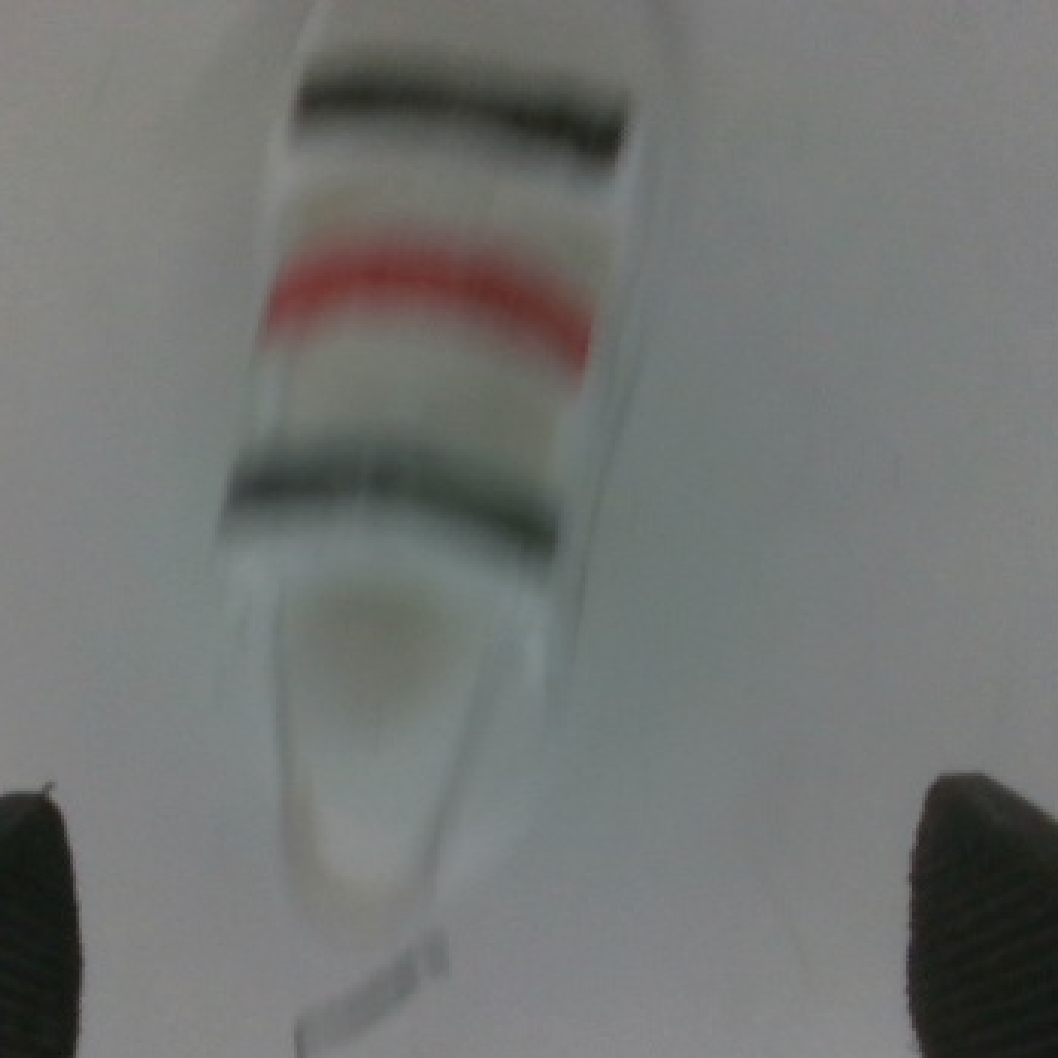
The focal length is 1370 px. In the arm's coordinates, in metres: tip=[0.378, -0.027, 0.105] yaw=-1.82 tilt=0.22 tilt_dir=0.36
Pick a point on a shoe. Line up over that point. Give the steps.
Shoe: pixel (416, 486)
Going straight down, the gripper lands at: (551, 632)
Error right in the image ≈ -0.016 m
Error up in the image ≈ 0.025 m
Image right, in the arm's axes = (cos(yaw), sin(yaw)) = (cos(-1.82), sin(-1.82)) = (-0.247, -0.969)
Image up, in the arm's axes = (-sin(yaw), cos(yaw)) = (0.969, -0.247)
Move = error right × image right + error up × image up = -0.016 × (-0.247, -0.969) + 0.025 × (0.969, -0.247) = (0.028, 0.009) m
Target = tip + move = (0.378, -0.027) + (0.028, 0.009) = (0.406, -0.018) m
Length of the move = √(0.028² + 0.009²) = 0.029 m
Lined up to begin with (within 0.02 m)? 0.029 ≥ 0.02, so no
